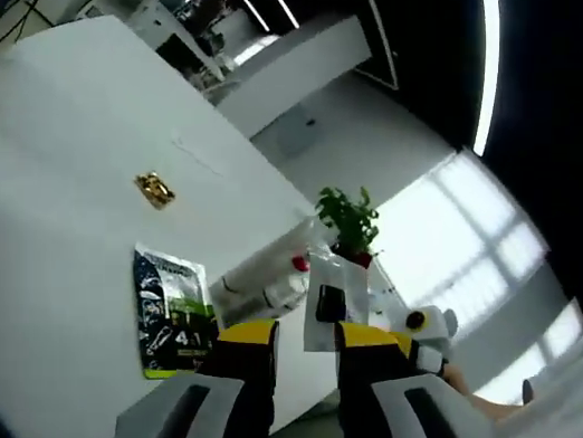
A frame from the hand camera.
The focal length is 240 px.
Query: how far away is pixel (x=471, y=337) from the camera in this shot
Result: 164 cm.
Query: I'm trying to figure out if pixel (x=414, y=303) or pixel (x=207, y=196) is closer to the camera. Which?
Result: Pixel (x=207, y=196).
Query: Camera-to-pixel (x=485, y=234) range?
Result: 193 cm.
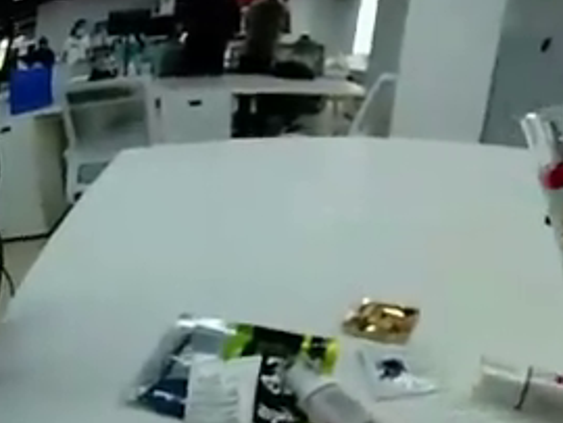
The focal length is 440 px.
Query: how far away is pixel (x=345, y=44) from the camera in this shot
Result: 554 cm.
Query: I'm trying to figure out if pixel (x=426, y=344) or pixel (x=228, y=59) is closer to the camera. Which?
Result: Pixel (x=426, y=344).
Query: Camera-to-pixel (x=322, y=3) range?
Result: 530 cm.
